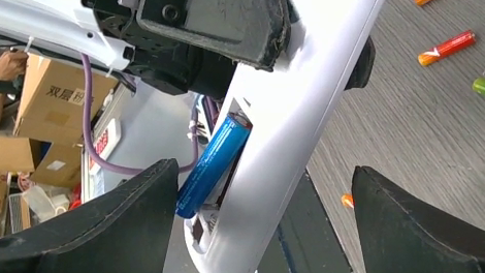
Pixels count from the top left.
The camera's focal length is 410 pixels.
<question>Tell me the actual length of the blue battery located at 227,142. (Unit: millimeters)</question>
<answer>It comes to about 43mm.</answer>
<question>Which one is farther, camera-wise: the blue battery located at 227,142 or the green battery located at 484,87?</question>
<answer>I think the green battery.</answer>
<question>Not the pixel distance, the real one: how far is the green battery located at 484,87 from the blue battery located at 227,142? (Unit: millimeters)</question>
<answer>They're about 211mm apart.</answer>
